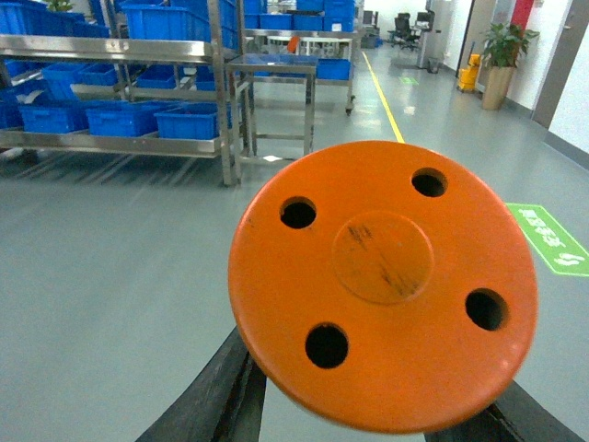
What's the range from the camera to the orange cap near (x=382, y=277)? A rough figure will do.
=> I'd say 8 cm.
Straight-line distance, the spot at (x=398, y=307) to the spot at (x=371, y=145)? A rough figure will do.
=> Looks like 3 cm.
Which object has the greater depth, the spot at (x=58, y=126) or the spot at (x=509, y=354)?
=> The spot at (x=58, y=126), by depth.
